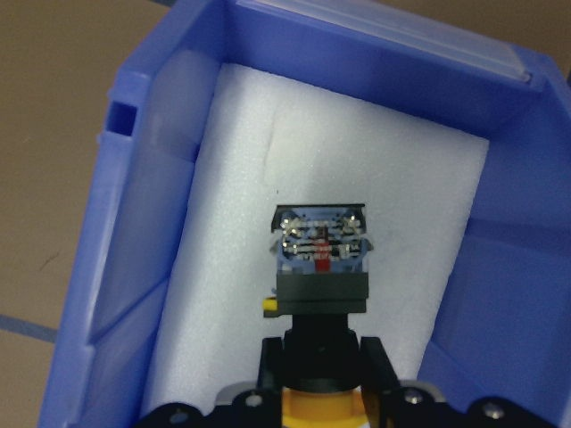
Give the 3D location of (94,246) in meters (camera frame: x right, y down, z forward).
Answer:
(-0.066, 0.011, 0.141)

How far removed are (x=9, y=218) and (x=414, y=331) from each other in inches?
10.71

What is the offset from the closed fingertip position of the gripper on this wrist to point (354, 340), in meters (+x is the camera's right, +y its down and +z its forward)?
(0.011, -0.014, -0.016)

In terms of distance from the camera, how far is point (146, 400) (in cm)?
25.2

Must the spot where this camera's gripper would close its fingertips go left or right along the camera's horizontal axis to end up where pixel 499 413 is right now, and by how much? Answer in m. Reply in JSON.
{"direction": "right", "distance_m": 0.040}

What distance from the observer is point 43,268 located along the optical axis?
0.273 meters

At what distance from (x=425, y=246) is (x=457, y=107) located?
0.086 metres

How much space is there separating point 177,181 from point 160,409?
0.132 metres

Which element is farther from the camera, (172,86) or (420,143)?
(420,143)

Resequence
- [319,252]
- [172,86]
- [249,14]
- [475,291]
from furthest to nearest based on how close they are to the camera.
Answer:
[475,291], [249,14], [172,86], [319,252]

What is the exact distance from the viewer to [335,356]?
5.48 inches

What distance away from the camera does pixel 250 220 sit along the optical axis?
0.250m

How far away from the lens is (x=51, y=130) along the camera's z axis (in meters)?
0.268

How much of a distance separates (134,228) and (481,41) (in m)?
0.209

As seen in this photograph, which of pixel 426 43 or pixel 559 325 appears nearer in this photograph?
pixel 559 325

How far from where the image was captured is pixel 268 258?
252 mm

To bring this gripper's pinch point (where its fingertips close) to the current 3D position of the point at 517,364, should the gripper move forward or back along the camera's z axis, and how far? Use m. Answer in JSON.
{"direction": "forward", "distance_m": 0.028}

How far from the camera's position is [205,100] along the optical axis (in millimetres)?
233

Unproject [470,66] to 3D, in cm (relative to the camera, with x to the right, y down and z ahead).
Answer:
(9.7, -7.9, 21.9)

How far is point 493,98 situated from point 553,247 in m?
0.094

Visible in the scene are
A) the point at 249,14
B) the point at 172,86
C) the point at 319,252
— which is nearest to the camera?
the point at 319,252

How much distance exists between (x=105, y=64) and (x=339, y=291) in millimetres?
224

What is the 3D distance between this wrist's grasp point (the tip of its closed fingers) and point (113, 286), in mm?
85

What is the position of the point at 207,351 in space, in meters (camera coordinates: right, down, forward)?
(-0.049, 0.083, 0.252)

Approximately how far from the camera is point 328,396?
13.6 centimetres

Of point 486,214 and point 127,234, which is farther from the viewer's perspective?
point 486,214

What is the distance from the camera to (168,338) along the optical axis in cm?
24.9
